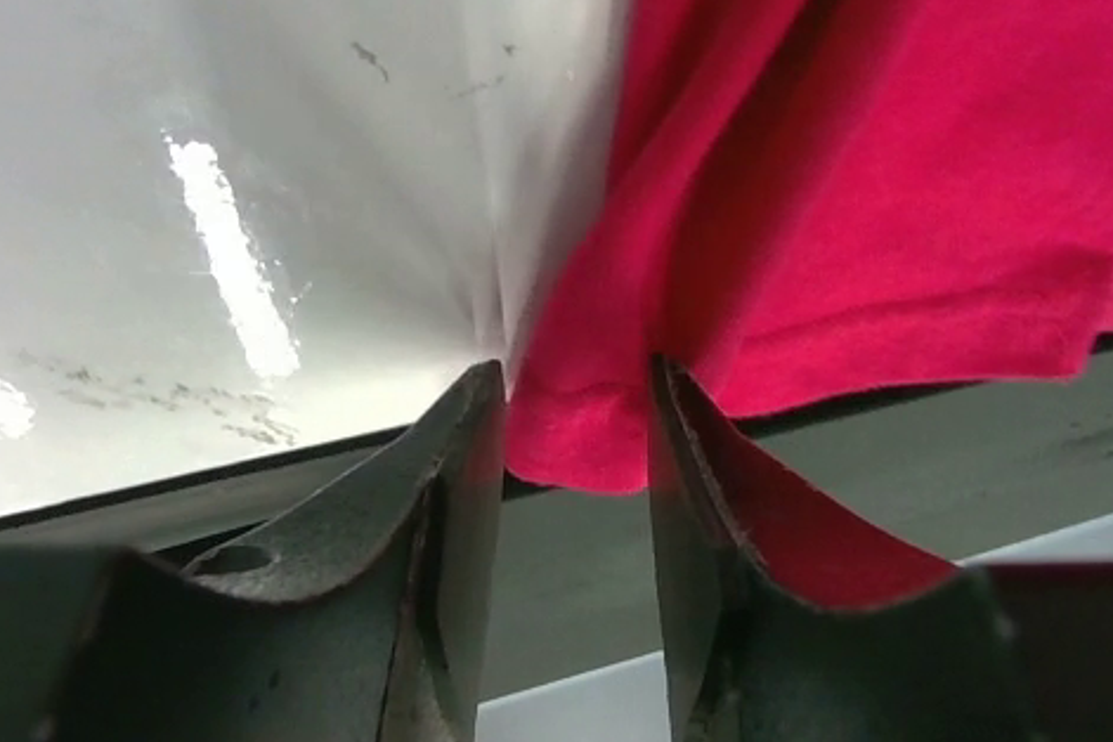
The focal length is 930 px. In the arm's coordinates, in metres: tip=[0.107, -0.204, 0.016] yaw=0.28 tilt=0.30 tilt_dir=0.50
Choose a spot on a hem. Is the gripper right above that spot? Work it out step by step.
Hem: pixel (573, 431)
Where the gripper would land: (564, 365)
Error right in the image ≈ 0.001 m
Error up in the image ≈ -0.015 m
Image right, in the arm's axes = (cos(yaw), sin(yaw)) = (cos(0.28), sin(0.28)) = (0.961, 0.276)
Image up, in the arm's axes = (-sin(yaw), cos(yaw)) = (-0.276, 0.961)
Move = error right × image right + error up × image up = 0.001 × (0.961, 0.276) + (-0.015) × (-0.276, 0.961) = (0.005, -0.014) m
Goal = tip + move = (0.107, -0.204) + (0.005, -0.014) = (0.112, -0.218) m
Distance to move = √(0.005² + (-0.014)²) = 0.015 m
Lined up (within 0.02 m)? 0.015 < 0.02, so yes
